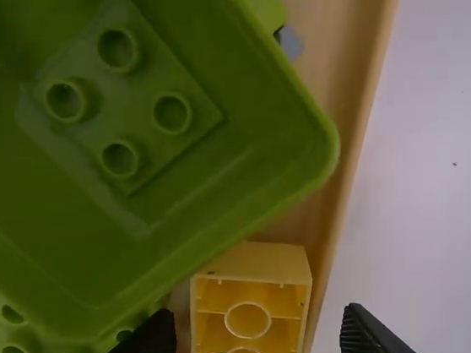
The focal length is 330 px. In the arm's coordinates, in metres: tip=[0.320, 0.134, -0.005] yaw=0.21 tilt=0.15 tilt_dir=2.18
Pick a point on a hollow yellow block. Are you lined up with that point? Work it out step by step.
Hollow yellow block: at (251, 264)
Going straight down, the gripper lands at: (256, 325)
Error right in the picture ≈ 0.000 m
Error up in the picture ≈ 0.017 m
Picture right, in the arm's axes = (cos(yaw), sin(yaw)) = (cos(0.21), sin(0.21)) = (0.978, 0.208)
Picture up, in the arm's axes = (-sin(yaw), cos(yaw)) = (-0.208, 0.978)
Move = error right × picture right + error up × picture up = 0.000 × (0.978, 0.208) + 0.017 × (-0.208, 0.978) = (-0.004, 0.017) m
Goal = tip + move = (0.320, 0.134) + (-0.004, 0.017) = (0.316, 0.151) m
Length of the move = √((-0.004)² + 0.017²) = 0.017 m
Lined up (within 0.02 m)? 0.017 < 0.02, so yes
